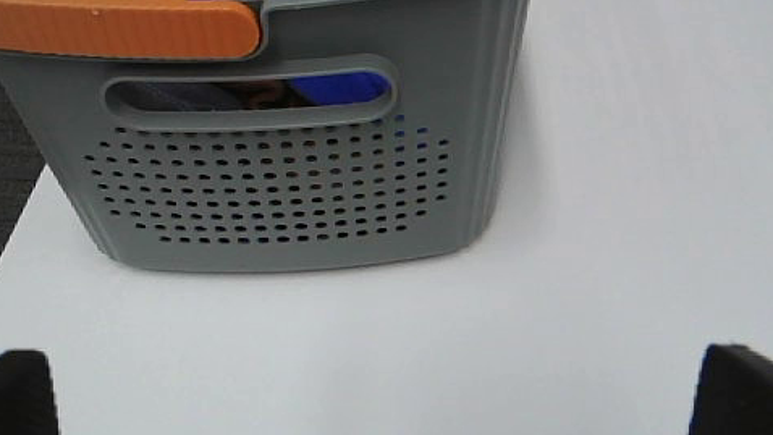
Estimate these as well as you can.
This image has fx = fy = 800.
Prompt: Distance of the grey basket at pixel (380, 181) from the gripper fingertips?
Response: 269 mm

